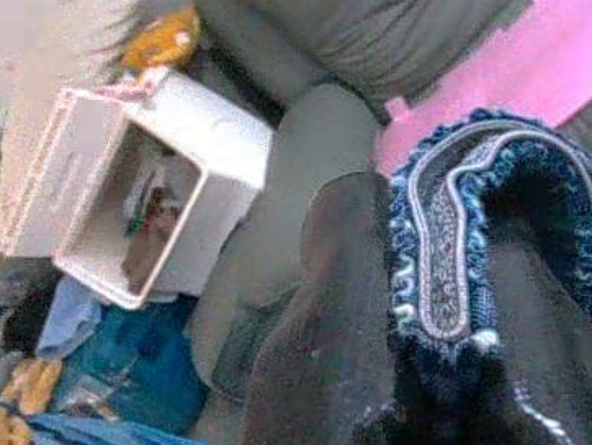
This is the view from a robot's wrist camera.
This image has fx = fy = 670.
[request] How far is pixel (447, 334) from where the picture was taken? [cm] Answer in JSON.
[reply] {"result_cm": 6}
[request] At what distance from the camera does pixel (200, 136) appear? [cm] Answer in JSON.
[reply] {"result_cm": 124}
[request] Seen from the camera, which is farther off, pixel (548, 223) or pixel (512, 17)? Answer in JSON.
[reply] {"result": "pixel (512, 17)"}
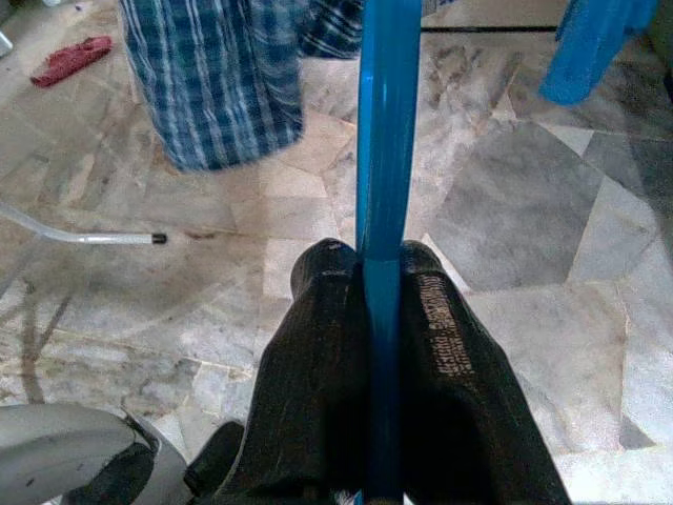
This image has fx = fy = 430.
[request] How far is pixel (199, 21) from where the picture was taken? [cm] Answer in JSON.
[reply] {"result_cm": 24}
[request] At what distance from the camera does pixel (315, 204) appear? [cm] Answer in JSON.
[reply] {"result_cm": 101}
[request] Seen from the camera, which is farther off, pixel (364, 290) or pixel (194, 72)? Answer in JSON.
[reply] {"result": "pixel (194, 72)"}
